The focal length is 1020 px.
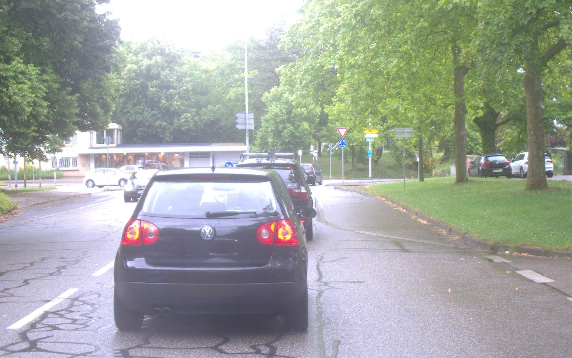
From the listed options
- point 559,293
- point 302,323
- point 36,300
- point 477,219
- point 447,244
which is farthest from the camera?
point 477,219

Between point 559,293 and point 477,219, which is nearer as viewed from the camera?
point 559,293

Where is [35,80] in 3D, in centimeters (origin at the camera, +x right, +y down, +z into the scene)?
(-1144, -435, 4700)

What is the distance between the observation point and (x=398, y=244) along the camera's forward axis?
1942cm

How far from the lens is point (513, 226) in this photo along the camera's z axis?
2068cm

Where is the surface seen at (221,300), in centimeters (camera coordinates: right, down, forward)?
(-52, 102, 838)

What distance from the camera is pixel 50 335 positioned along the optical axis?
8951mm

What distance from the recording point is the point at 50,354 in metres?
8.18

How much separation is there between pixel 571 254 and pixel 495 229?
4121 mm

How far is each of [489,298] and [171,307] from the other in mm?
4606

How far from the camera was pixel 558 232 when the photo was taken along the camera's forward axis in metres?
18.9

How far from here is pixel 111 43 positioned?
1017 inches

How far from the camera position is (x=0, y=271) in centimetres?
1444

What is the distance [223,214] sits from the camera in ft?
29.2

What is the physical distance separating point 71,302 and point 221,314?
328 centimetres

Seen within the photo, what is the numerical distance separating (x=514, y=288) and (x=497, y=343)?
388cm

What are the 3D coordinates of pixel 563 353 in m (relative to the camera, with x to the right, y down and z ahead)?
(2.29, 1.45, 8.37)

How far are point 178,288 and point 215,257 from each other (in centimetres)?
42

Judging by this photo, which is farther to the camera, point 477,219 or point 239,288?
point 477,219

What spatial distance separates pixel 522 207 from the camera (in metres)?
27.3

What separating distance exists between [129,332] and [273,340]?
1230mm

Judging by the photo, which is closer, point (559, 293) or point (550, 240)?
point (559, 293)

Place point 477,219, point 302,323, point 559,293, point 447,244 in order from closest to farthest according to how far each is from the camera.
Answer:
1. point 302,323
2. point 559,293
3. point 447,244
4. point 477,219
